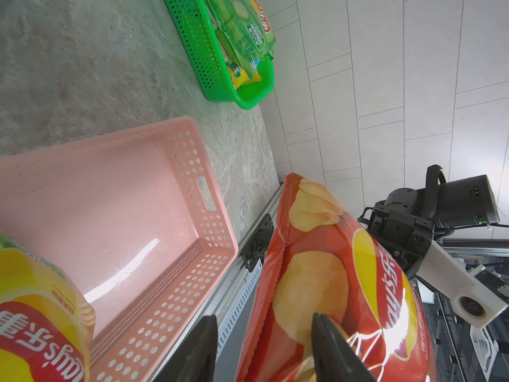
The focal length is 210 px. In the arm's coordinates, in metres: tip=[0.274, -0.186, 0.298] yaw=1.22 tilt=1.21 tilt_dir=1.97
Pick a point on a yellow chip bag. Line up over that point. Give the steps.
Yellow chip bag: pixel (31, 314)
Spot straight below the gripper: (266, 321)
Gap right in the image: about -0.027 m
Gap up in the image: about -0.009 m (measured in the arm's xy plane; from this camera angle, the point appears above the landing spot)
Image right, in the arm's axes = (cos(yaw), sin(yaw)) = (cos(1.22), sin(1.22)) = (0.344, 0.939)
Image up, in the arm's axes = (-sin(yaw), cos(yaw)) = (-0.939, 0.344)
Move = gap right * image right + gap up * image up = -0.027 * (0.344, 0.939) + (-0.009) * (-0.939, 0.344) = (-0.001, -0.028) m
Target = tip + move = (0.274, -0.186) + (-0.001, -0.028) = (0.273, -0.214) m
Distance to move = sqrt((-0.001)^2 + (-0.028)^2) = 0.028 m
Lined up before the move (within 0.02 m)? 0.028 >= 0.02, so no
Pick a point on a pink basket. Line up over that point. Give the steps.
Pink basket: pixel (101, 202)
Spot straight below the gripper: (266, 321)
Gap right in the image: about 0.058 m (measured in the arm's xy plane; from this camera angle, the point appears left of the landing spot)
Gap up in the image: about 0.092 m
Image right, in the arm's axes = (cos(yaw), sin(yaw)) = (cos(1.22), sin(1.22)) = (0.344, 0.939)
Image up, in the arm's axes = (-sin(yaw), cos(yaw)) = (-0.939, 0.344)
Move = gap right * image right + gap up * image up = 0.058 * (0.344, 0.939) + 0.092 * (-0.939, 0.344) = (-0.066, 0.086) m
Target = tip + move = (0.274, -0.186) + (-0.066, 0.086) = (0.208, -0.100) m
Distance to move = sqrt((-0.066)^2 + 0.086^2) = 0.108 m
Lined up before the move (within 0.02 m)? 0.108 >= 0.02, so no
